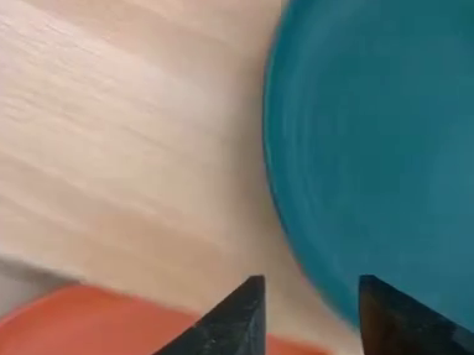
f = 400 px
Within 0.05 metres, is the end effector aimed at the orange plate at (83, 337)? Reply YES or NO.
NO.
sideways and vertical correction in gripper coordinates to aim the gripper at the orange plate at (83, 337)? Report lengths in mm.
96 millimetres left, then 53 millimetres down.
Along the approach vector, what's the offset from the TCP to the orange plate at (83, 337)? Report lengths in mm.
50 millimetres.
